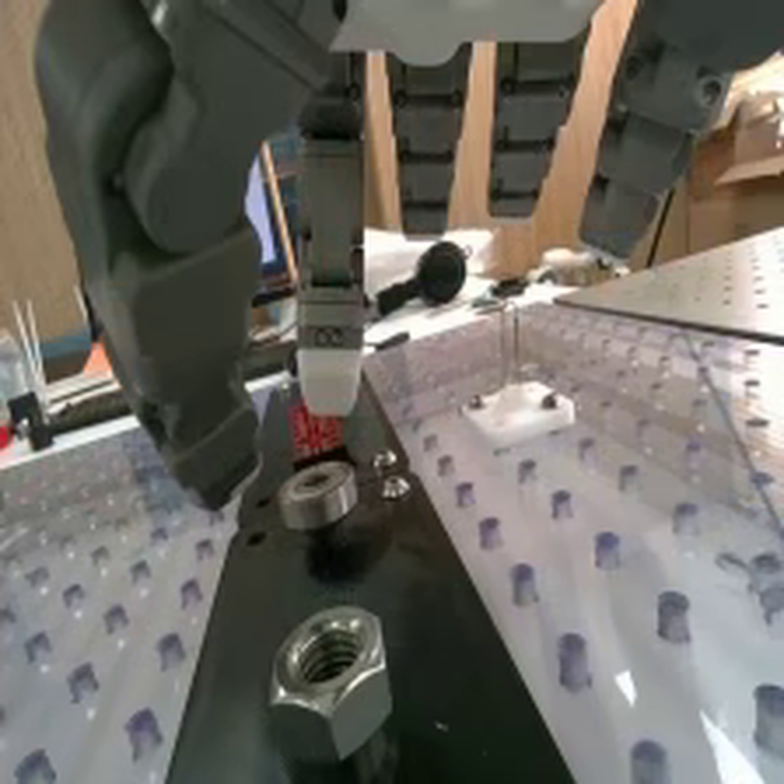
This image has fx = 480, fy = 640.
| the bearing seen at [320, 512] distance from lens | 13.7 cm |
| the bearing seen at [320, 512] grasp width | 2.2 cm |
